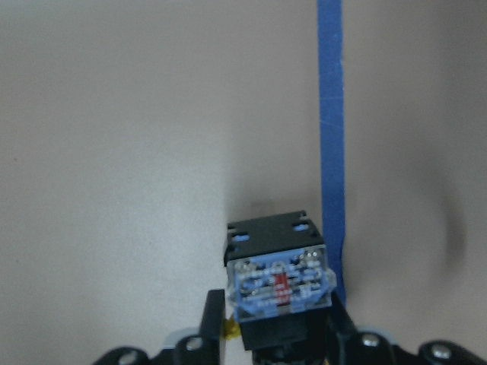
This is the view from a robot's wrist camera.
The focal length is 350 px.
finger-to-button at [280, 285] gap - 0.045 m
